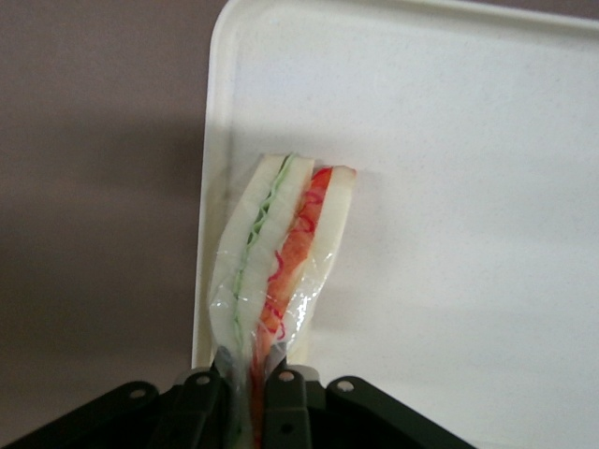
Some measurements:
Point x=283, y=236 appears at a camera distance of 6 inches.
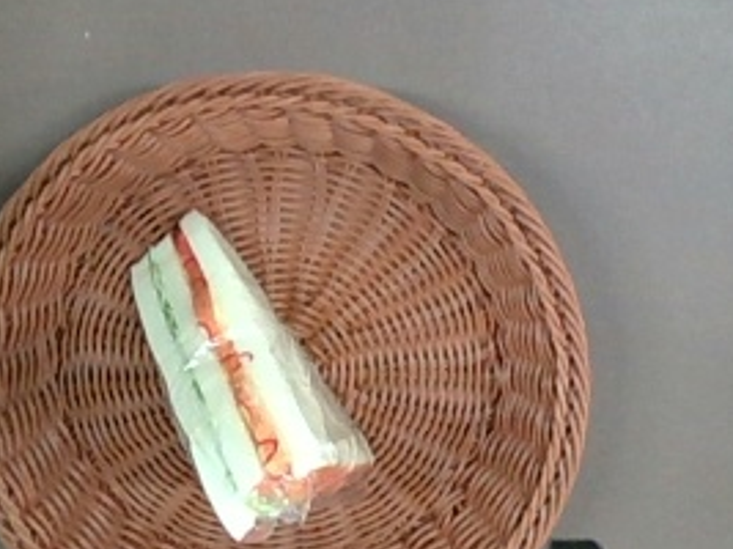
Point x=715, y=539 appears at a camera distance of 22 inches.
